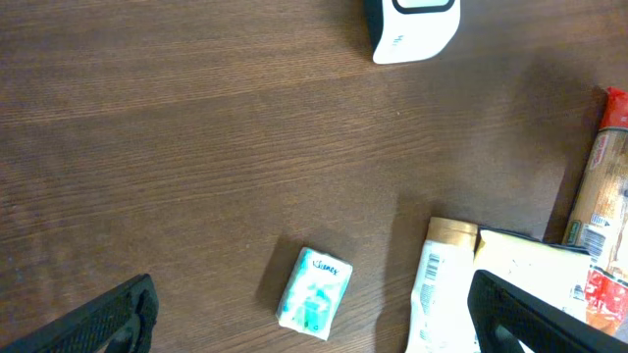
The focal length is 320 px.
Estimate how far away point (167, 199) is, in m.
0.320
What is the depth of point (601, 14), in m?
0.463
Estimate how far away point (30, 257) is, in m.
0.292
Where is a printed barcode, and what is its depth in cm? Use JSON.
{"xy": [594, 240], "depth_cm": 38.7}
